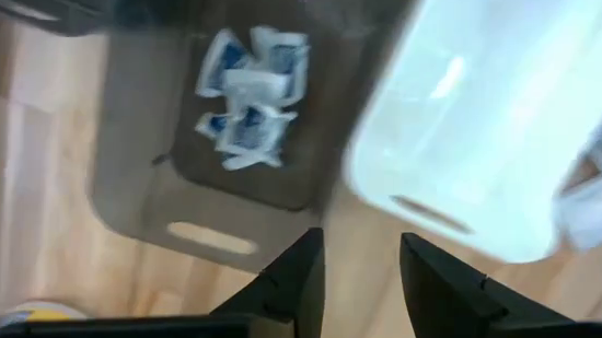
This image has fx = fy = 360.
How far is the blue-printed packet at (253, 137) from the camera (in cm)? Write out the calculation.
True size ≈ 5.0 cm
Opposite edges: (245, 166), (263, 105)
Size in pixels = √((263 − 245)² + (166 − 105)²) = 64 px
Distance = focal length × true size ÷ size in pixels = 360 × 5.0 ÷ 64 = 28.1 cm
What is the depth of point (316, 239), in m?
0.098
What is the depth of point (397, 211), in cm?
30.6
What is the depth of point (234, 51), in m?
0.252
